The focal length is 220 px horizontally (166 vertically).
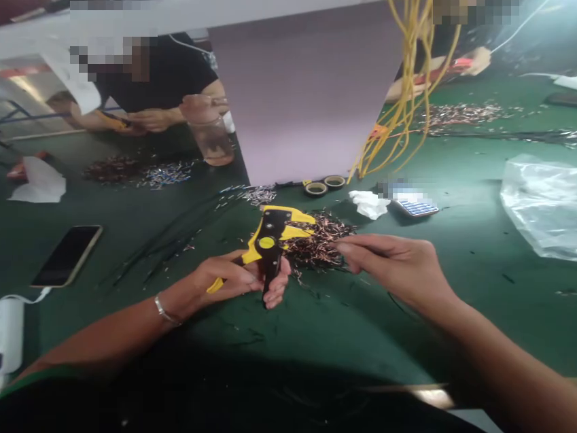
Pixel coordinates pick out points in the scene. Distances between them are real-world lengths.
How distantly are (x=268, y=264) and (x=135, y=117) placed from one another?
25.83 inches

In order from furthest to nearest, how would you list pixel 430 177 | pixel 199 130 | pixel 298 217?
1. pixel 430 177
2. pixel 199 130
3. pixel 298 217

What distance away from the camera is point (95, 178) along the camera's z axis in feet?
1.76

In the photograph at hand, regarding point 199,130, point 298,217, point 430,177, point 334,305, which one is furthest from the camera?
point 430,177

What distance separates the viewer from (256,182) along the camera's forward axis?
496mm

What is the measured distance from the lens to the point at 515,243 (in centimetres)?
41.0

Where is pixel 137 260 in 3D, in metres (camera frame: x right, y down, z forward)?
(-0.292, 0.112, 0.374)

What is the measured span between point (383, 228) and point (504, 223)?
21.0 centimetres

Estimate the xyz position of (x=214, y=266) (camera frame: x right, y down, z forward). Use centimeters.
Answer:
(-8.8, 7.9, 24.2)

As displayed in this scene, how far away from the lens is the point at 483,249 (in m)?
0.40

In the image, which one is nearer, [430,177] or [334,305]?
[334,305]

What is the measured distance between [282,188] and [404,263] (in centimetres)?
33.4

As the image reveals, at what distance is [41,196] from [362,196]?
0.79 m

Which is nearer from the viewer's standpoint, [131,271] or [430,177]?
[131,271]

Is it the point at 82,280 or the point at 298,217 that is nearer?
the point at 298,217

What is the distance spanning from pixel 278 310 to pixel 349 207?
290mm

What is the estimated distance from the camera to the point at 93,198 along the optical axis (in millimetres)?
489

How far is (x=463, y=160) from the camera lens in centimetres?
55.8

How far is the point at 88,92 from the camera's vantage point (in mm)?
179

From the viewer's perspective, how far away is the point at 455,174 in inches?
20.80

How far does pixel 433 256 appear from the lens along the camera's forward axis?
22.1 centimetres

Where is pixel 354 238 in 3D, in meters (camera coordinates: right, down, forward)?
(0.070, 0.033, 0.247)

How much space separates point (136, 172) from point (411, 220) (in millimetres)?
678
